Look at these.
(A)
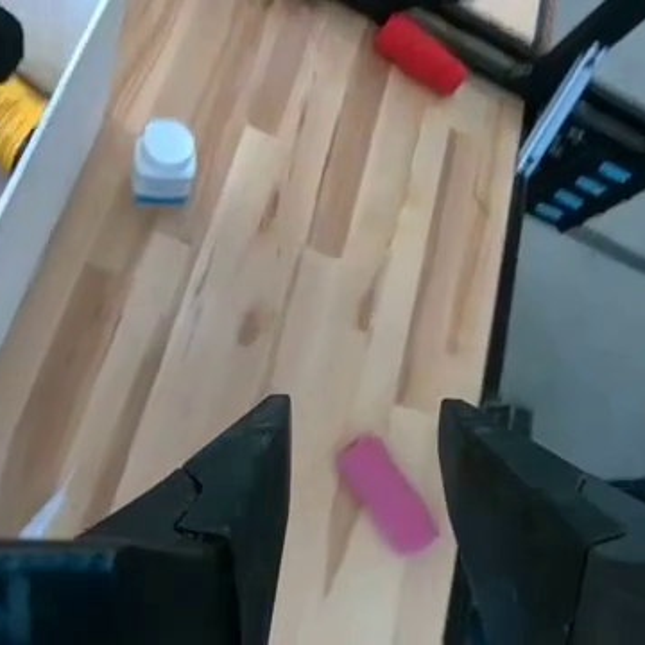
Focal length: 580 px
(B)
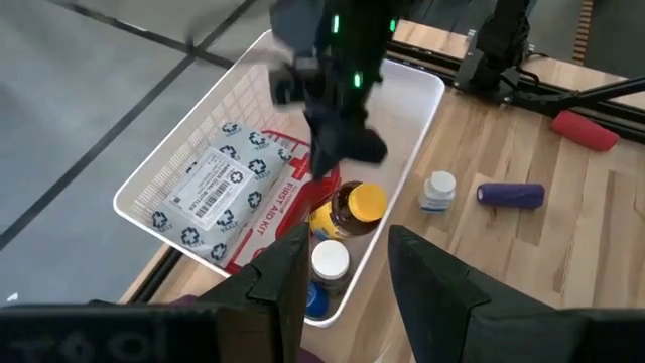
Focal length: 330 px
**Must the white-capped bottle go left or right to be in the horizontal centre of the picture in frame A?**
Right.

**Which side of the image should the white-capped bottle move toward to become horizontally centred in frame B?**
Left.

